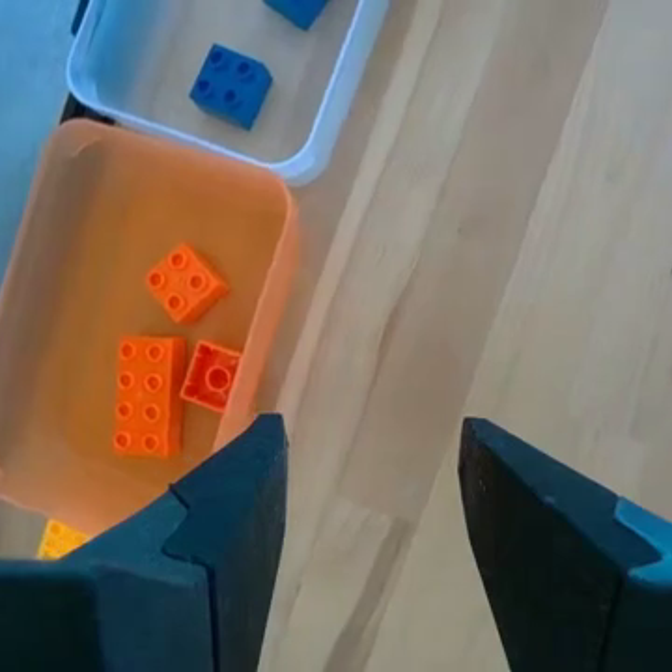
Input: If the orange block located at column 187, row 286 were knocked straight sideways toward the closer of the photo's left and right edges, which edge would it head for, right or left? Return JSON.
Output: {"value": "left"}
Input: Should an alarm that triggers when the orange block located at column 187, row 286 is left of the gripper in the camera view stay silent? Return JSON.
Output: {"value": "no"}
